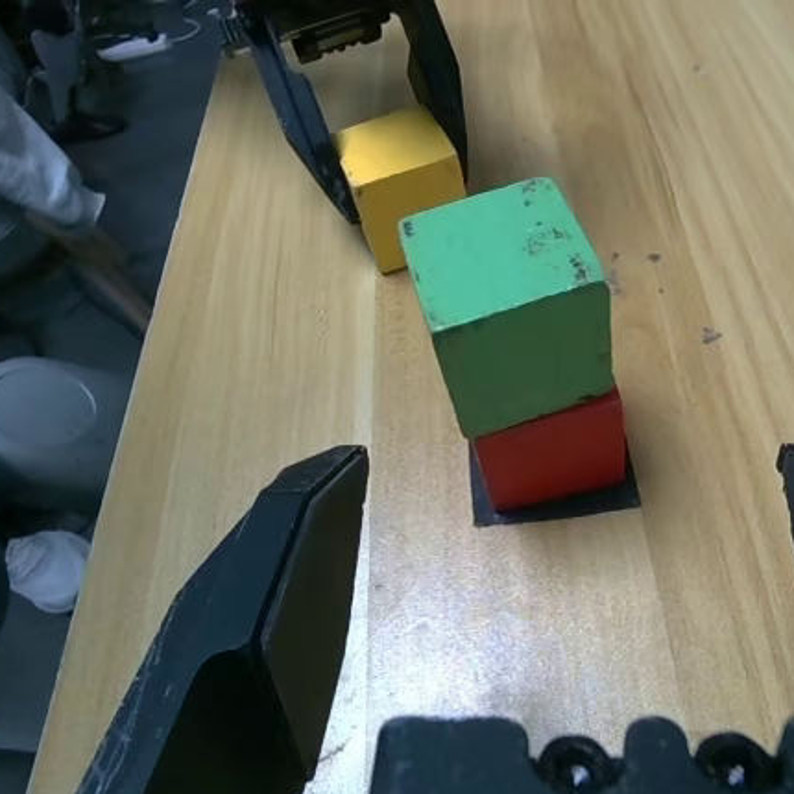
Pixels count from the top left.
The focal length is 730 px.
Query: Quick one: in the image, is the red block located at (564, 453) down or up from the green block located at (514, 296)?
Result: Down.
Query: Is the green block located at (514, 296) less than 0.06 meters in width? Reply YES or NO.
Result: YES.
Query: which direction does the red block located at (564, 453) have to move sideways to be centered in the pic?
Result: Left.
